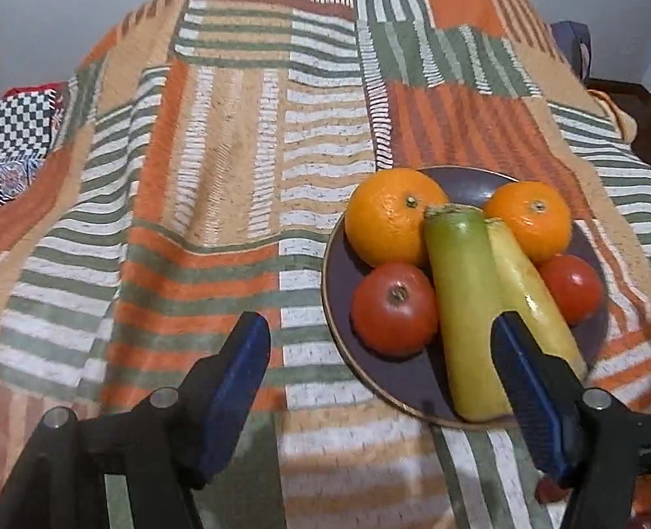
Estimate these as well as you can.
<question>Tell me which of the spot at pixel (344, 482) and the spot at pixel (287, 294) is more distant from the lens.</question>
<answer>Checking the spot at pixel (344, 482) against the spot at pixel (287, 294), the farther from the camera turns out to be the spot at pixel (287, 294).</answer>
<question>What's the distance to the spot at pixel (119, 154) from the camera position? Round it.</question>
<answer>The spot at pixel (119, 154) appears at a camera distance of 32 cm.</answer>
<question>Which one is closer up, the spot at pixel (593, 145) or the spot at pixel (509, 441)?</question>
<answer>When the spot at pixel (593, 145) and the spot at pixel (509, 441) are compared by distance to the camera, the closer is the spot at pixel (509, 441).</answer>
